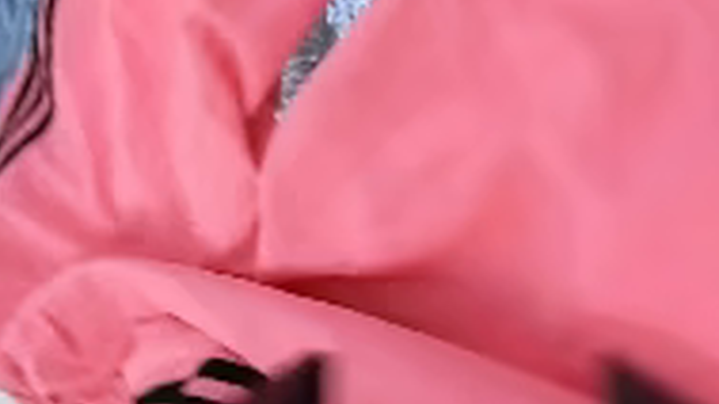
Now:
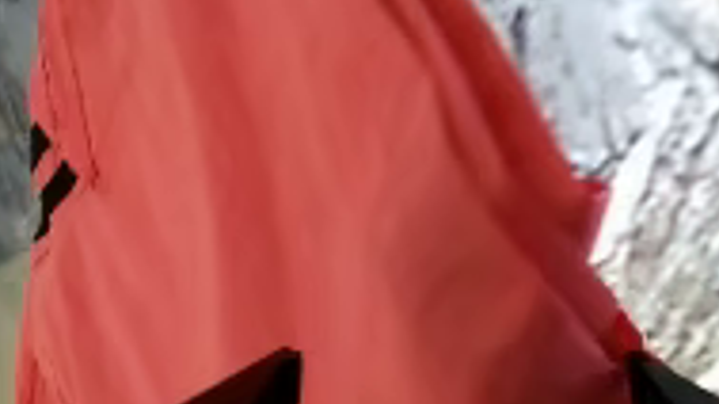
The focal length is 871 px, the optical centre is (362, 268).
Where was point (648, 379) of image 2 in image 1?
on the gripper
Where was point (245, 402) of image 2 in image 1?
on the gripper
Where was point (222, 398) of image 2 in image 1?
on the gripper
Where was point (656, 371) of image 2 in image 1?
on the gripper
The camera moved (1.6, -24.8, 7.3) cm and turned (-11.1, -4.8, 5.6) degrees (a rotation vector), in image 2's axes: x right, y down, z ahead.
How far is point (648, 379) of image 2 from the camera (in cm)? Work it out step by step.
Match in image 1: it moves with the camera, so can't triangulate
Estimated depth ≈ 15.2 cm
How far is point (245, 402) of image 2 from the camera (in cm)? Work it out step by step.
Match in image 1: it moves with the camera, so can't triangulate
Estimated depth ≈ 13.9 cm
